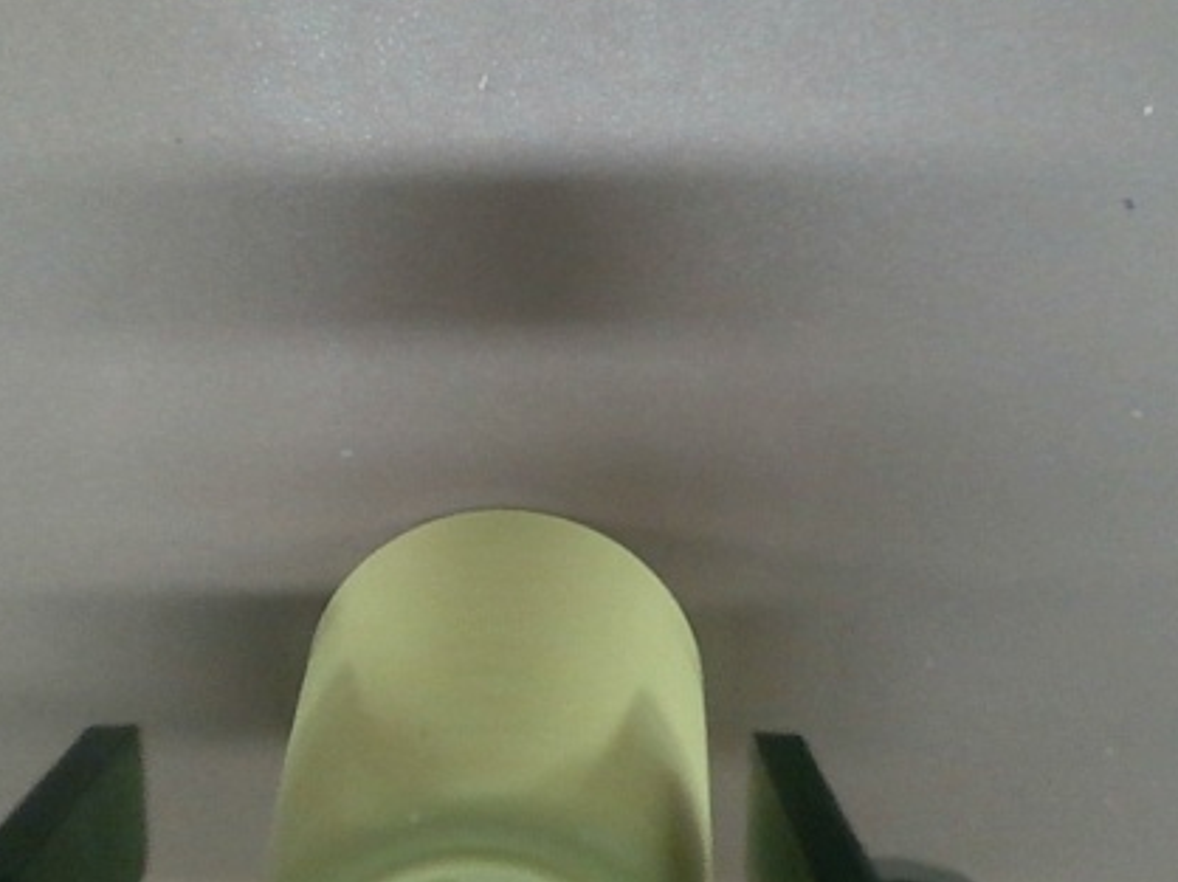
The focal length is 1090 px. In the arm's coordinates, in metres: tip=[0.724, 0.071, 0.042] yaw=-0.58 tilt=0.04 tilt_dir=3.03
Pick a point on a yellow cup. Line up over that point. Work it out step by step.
Yellow cup: pixel (480, 815)
Spot straight below the gripper: (456, 764)
Gap right in the image ≈ 0.007 m
Gap up in the image ≈ 0.013 m, ignoring height (the point only appears below the landing spot because of the viewpoint)
Image right, in the arm's axes = (cos(yaw), sin(yaw)) = (cos(-0.58), sin(-0.58)) = (0.836, -0.548)
Image up, in the arm's axes = (-sin(yaw), cos(yaw)) = (0.548, 0.836)
Move = gap right × image right + gap up × image up = 0.007 × (0.836, -0.548) + 0.013 × (0.548, 0.836) = (0.013, 0.007) m
Goal = tip + move = (0.724, 0.071) + (0.013, 0.007) = (0.737, 0.078) m
Distance to move = √(0.013² + 0.007²) = 0.015 m
Lined up already (within 0.02 m)? 0.015 < 0.02, so yes
